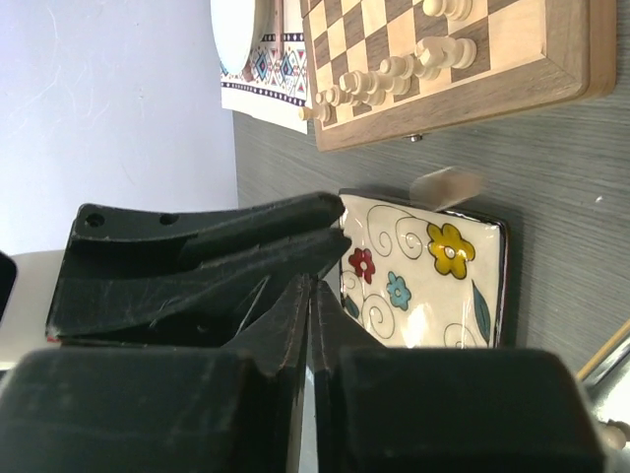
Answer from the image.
Could you work out the distance between the point at column 396, row 209 and the point at column 470, row 57?
a: 25.7 centimetres b: 13.6 centimetres
b: 13.6 centimetres
Estimate depth: the point at column 283, row 304.
a: 5.5 centimetres b: 10.9 centimetres
b: 10.9 centimetres
What is the distance between the camera and the point at column 550, row 70?
a: 27.5 centimetres b: 19.3 centimetres
b: 19.3 centimetres
Pick the farther one: the point at column 396, row 209 or the point at column 153, row 196.
a: the point at column 396, row 209 b: the point at column 153, row 196
b: the point at column 153, row 196
Depth to the point at column 470, row 57, please.
a: 23.0 centimetres b: 15.0 centimetres c: 35.3 centimetres d: 9.8 centimetres
a: 23.0 centimetres
Which is the more faraway one, the point at column 232, row 165 or the point at column 242, row 149?
a: the point at column 232, row 165 b: the point at column 242, row 149
a: the point at column 232, row 165
